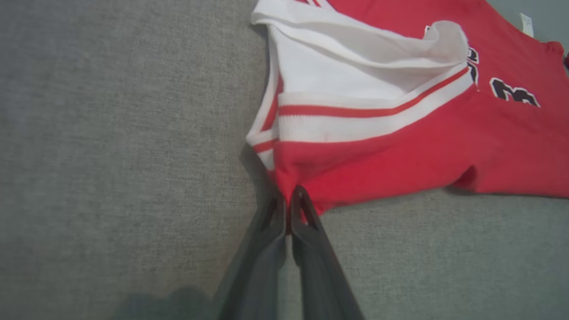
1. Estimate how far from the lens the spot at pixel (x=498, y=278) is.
6.2 inches
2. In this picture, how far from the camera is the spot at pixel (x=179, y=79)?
4.8 inches
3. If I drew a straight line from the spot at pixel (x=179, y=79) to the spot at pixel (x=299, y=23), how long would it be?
3.0 inches
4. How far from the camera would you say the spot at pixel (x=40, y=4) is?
4.5 inches
